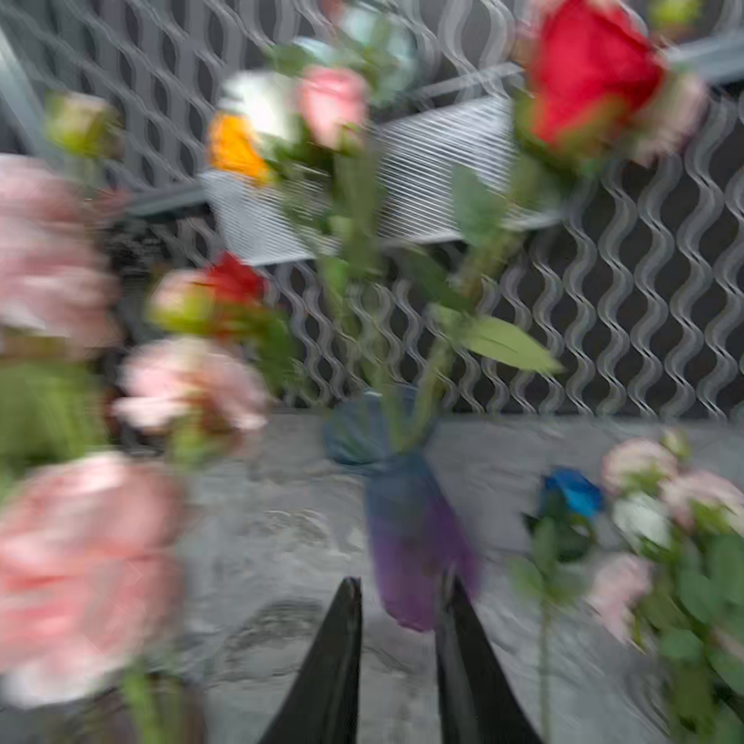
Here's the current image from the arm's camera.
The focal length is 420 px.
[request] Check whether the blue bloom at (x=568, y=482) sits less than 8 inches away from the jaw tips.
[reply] no
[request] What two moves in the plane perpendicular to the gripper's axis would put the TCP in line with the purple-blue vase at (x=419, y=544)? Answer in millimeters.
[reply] right 11 millimeters / down 225 millimeters
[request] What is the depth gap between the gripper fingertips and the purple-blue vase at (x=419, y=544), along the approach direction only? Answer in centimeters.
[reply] 21.6 centimeters
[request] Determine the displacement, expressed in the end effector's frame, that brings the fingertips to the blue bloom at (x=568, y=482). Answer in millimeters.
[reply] right 180 millimeters / down 230 millimeters / forward 303 millimeters
